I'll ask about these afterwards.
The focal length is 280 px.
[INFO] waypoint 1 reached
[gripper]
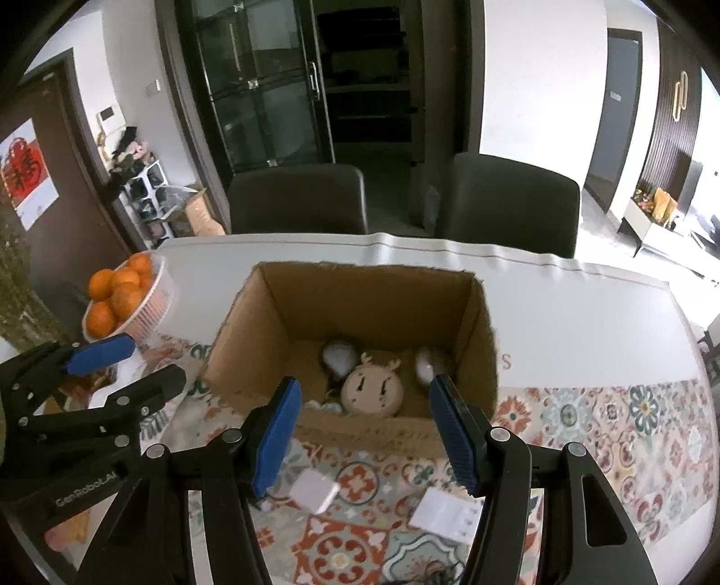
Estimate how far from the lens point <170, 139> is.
1.132 m.
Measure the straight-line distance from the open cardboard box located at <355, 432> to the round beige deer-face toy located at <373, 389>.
0.095 m.
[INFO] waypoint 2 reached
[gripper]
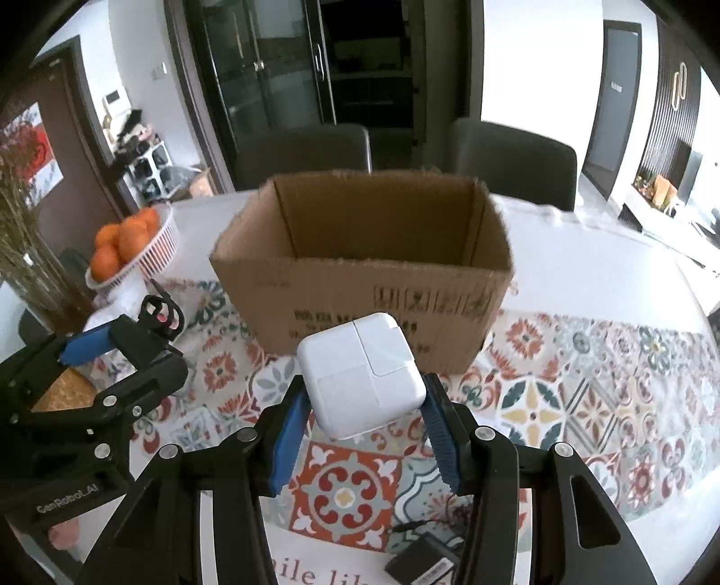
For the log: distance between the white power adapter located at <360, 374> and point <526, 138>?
0.751 m.
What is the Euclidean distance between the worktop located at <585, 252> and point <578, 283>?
0.102 m.
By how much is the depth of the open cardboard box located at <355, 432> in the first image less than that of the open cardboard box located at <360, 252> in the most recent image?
0.140 m.
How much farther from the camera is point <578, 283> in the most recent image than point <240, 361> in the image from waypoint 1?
0.084 m.
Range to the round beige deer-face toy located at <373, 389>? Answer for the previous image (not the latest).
0.302 m.
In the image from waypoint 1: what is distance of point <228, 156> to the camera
1.337 m.
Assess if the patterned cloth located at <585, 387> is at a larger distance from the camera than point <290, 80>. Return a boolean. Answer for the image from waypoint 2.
False
